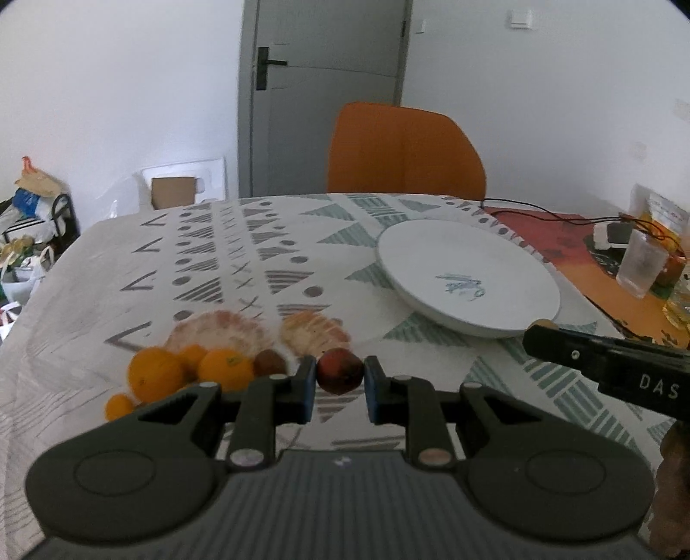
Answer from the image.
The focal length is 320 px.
I'd like to know the distance between the reddish fruit at (340, 371) and the point at (238, 148). Measure in m. Number only. 1.639
Who is nearer to the camera, the point at (583, 328) or the reddish fruit at (340, 371)? reddish fruit at (340, 371)
Let me know the depth of the point at (489, 36). Measure in m. Number only. 0.878
Work out how far the point at (179, 123) is from the camera's viewpoint. Measure in m. Number only. 1.306
Determine whether the point at (279, 255) is positioned at a distance of less than 0.6 m from the camera. Yes or no? Yes
I wonder if the point at (516, 301) is further away from the camera than the point at (403, 338). Yes or no? Yes
